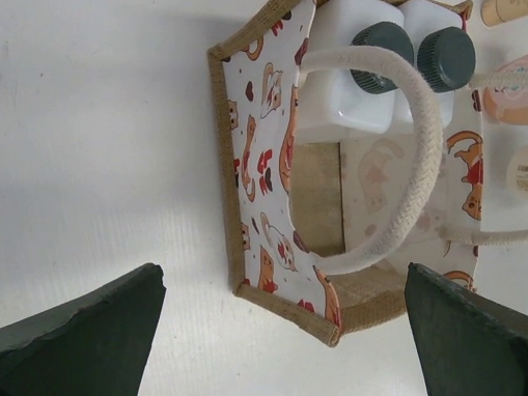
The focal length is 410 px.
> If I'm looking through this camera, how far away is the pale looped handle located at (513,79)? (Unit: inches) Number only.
10.6
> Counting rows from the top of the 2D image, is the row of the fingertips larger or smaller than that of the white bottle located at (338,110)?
Larger
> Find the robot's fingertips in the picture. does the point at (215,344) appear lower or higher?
Lower
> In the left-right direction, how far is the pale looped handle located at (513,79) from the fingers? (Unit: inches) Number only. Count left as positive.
-6.0
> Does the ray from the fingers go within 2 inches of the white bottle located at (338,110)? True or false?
True
